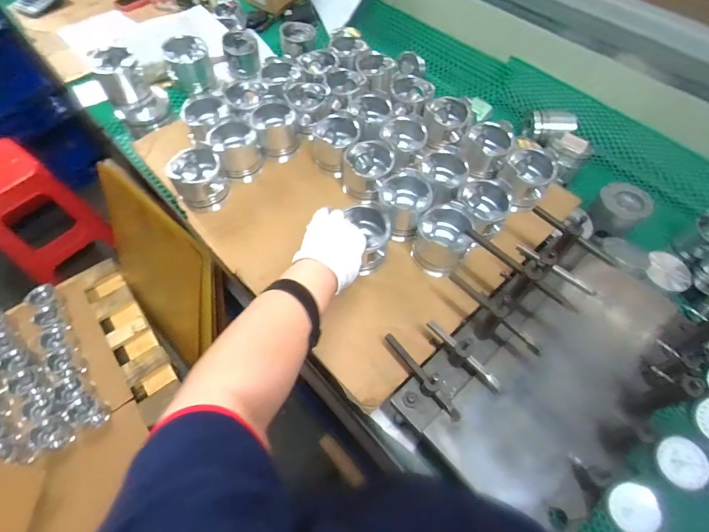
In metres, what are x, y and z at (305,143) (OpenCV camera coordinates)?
(-0.105, -0.263, 0.800)

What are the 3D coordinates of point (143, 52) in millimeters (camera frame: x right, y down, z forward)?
(-683, -692, 1200)

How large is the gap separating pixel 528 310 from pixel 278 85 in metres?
0.659

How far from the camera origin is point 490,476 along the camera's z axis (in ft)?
1.539

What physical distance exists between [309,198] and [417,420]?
1.511 ft

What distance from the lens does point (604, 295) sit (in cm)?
68.1

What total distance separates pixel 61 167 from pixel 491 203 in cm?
237.7

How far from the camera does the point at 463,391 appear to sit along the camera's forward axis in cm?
51.8

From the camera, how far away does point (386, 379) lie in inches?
21.36

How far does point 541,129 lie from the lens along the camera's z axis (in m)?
0.950

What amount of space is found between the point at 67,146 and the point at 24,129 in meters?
0.199

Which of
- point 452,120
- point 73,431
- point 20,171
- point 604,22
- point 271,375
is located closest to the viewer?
point 271,375

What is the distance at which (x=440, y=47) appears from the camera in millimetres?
1188

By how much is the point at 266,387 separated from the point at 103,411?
1.307 m

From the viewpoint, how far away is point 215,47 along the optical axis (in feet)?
3.927

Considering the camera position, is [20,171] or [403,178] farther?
[20,171]

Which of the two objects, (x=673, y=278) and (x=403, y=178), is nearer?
(x=403, y=178)

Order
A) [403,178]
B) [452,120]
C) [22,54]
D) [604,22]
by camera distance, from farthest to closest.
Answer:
1. [22,54]
2. [604,22]
3. [452,120]
4. [403,178]

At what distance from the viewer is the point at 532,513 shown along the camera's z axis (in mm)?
455

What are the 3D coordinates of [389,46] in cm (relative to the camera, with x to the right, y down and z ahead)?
(12.4, -77.7, 131.6)

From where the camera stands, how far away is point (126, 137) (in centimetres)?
95.2

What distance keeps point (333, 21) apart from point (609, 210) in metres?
1.055

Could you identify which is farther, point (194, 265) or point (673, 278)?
point (194, 265)
